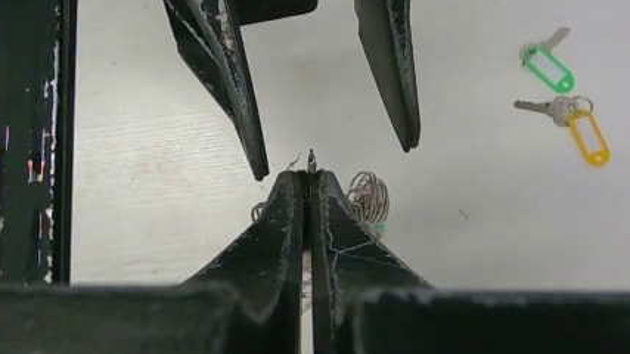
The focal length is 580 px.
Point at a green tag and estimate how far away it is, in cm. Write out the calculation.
Pixel: (542, 62)
Endpoints: (528, 48), (570, 90)
Size in pixels = √((570 - 528)² + (90 - 48)²) = 59 px
Physical size ≈ 4.9 cm
Distance from the camera = focal length × physical size / size in pixels = 580 × 4.9 / 59 = 48.2 cm
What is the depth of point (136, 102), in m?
0.478
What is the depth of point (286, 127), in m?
0.472
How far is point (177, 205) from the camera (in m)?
0.452
